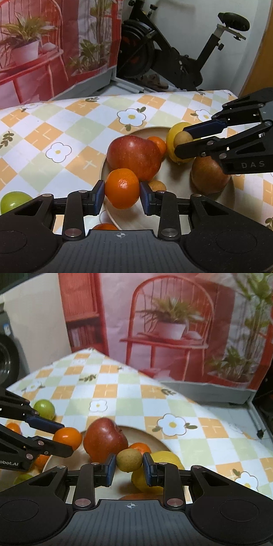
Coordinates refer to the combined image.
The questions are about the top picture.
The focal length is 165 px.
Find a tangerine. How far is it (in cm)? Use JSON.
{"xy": [122, 188], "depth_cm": 14.6}
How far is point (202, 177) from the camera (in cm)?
19.2
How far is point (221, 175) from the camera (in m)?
0.181
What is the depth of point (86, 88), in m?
1.038
